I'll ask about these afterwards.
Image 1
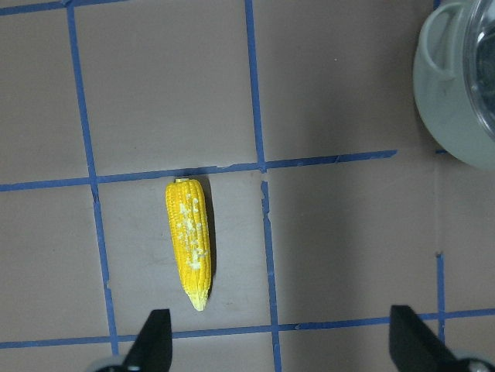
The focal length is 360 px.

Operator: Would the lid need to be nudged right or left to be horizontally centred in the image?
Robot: left
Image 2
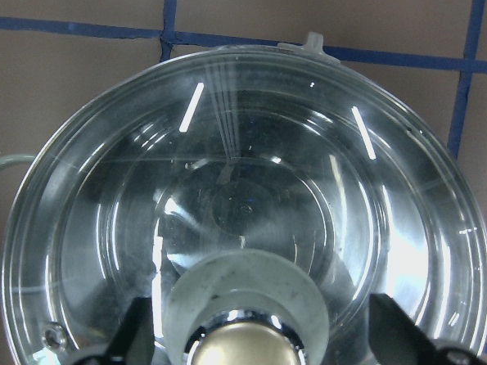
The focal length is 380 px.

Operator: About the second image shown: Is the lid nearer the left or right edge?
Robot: left
